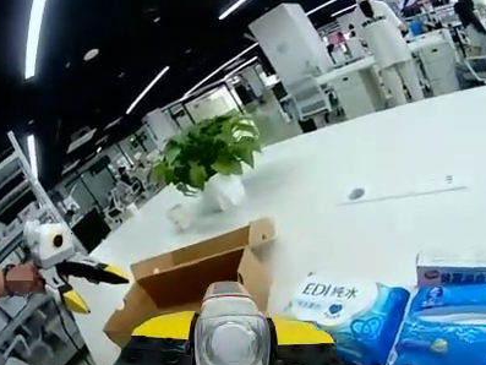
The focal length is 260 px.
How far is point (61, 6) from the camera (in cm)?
157.4
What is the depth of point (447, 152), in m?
0.428
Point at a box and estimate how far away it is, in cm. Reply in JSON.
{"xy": [174, 278], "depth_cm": 49.6}
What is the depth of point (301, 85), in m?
3.112
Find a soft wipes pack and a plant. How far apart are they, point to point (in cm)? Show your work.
Soft wipes pack: pixel (361, 314), depth ≈ 21.8 cm
Plant: pixel (214, 146), depth ≈ 77.7 cm
Gap across the image ≈ 32.7 cm
Depth gap = 77.7 − 21.8 = 55.9 cm
Straight-line distance = √(gap across the image² + depth gap²) = √(32.7² + 55.9²) = 64.8 cm
